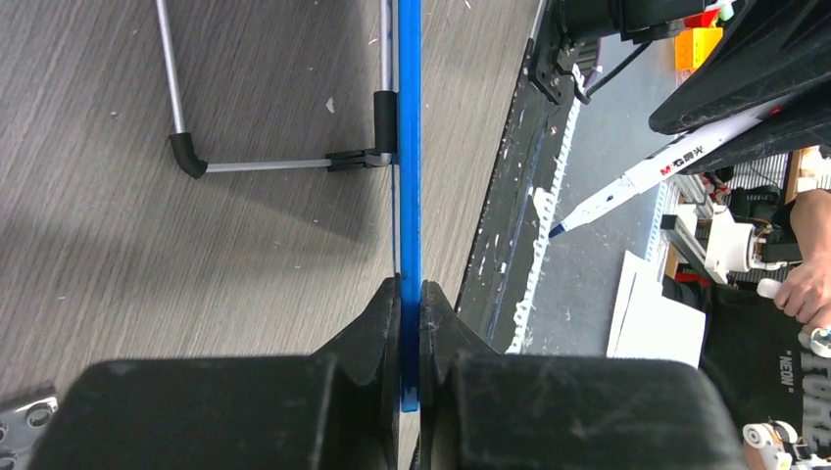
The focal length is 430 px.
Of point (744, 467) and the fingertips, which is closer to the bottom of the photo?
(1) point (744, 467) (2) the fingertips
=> (1) point (744, 467)
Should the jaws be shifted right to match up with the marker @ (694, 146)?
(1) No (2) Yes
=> (2) Yes
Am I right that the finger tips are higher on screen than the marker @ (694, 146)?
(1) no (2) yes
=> (1) no
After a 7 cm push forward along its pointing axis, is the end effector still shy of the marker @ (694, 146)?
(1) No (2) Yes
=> (1) No
